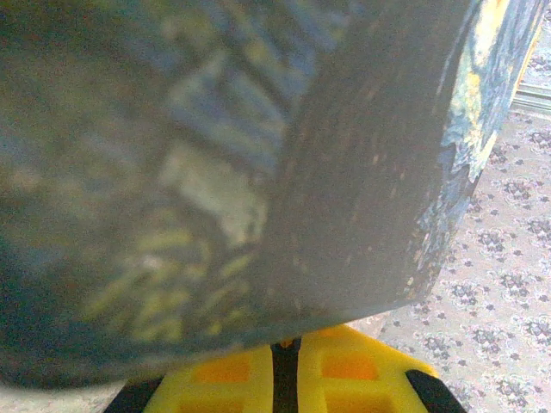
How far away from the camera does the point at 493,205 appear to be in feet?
2.21

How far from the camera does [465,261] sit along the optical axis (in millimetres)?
666

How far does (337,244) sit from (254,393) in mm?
31

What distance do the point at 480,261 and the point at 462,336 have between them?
0.15m

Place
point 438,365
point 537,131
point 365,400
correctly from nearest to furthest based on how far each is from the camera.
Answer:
point 365,400 < point 438,365 < point 537,131

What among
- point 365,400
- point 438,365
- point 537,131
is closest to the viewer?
point 365,400

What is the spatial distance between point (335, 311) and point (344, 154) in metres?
0.04

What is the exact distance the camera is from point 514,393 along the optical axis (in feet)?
1.90

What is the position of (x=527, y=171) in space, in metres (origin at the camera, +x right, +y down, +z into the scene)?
(0.493, -0.071, 0.665)

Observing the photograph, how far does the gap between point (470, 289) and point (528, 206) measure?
0.643ft

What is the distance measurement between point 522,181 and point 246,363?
77.9cm

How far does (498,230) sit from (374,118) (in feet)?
2.39

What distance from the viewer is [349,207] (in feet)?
0.21

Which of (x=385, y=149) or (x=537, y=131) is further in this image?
(x=537, y=131)

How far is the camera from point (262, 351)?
69mm

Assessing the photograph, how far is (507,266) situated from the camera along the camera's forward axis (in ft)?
2.08

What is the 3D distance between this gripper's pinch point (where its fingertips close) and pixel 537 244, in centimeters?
71.8

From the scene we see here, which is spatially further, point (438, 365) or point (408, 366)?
point (438, 365)

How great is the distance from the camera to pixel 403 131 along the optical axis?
6.9cm

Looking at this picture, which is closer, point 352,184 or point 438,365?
point 352,184

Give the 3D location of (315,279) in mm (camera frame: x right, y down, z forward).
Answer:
(7, 14, 67)

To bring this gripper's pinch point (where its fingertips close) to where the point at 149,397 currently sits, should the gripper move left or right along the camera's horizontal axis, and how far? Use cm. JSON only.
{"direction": "left", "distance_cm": 2.3}

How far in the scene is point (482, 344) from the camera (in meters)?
0.62

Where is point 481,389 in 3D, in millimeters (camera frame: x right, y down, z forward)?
(361, 326, 597)

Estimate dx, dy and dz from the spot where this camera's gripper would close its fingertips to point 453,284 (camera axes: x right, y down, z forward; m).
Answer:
(0.342, 0.118, 0.570)

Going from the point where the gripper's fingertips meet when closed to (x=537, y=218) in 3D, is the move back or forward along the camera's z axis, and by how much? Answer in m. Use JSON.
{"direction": "forward", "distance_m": 0.543}

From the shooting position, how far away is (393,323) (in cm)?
68.5
